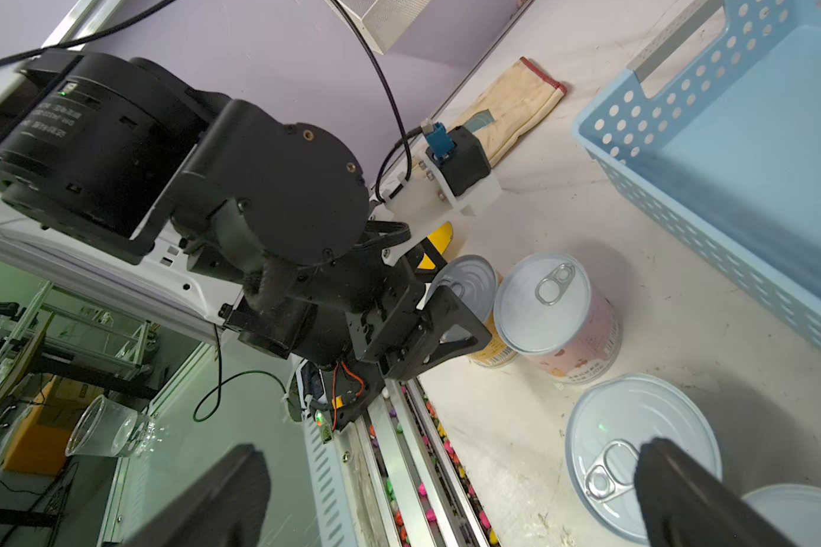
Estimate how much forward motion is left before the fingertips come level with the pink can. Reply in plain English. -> The pink can lies ahead of the gripper tips, along the gripper axis, by 16.0 centimeters.
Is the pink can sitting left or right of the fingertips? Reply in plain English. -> Compared with the jaws, the pink can is off to the right.
